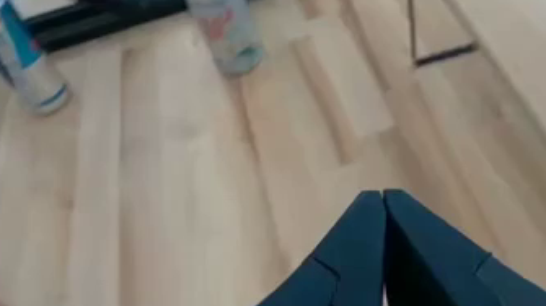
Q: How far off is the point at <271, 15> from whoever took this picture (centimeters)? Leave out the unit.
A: 66.0
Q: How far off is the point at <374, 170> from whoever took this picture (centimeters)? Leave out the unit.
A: 47.2
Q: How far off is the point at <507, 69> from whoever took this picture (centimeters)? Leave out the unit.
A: 31.4
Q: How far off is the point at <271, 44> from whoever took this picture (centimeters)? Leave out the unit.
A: 62.4
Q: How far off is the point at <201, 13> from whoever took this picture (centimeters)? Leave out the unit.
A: 54.0
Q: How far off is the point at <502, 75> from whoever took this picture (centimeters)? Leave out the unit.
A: 31.7
